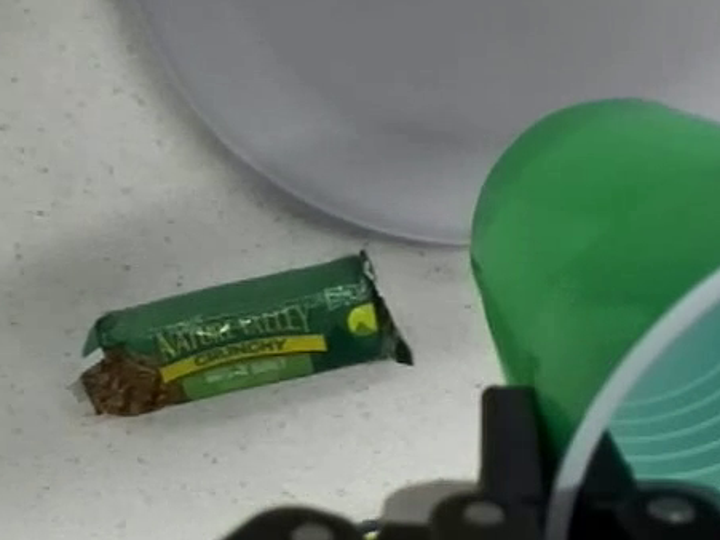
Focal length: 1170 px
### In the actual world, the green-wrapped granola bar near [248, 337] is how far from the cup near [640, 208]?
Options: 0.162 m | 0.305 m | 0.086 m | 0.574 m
0.305 m

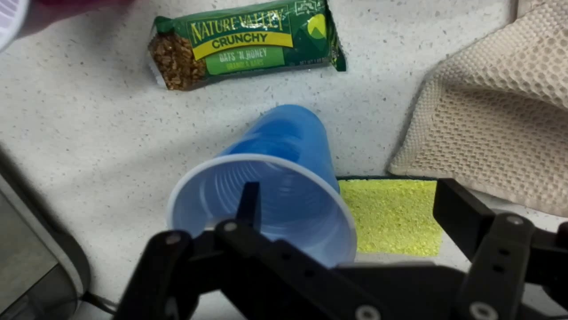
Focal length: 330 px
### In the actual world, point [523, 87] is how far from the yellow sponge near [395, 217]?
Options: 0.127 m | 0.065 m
0.127 m

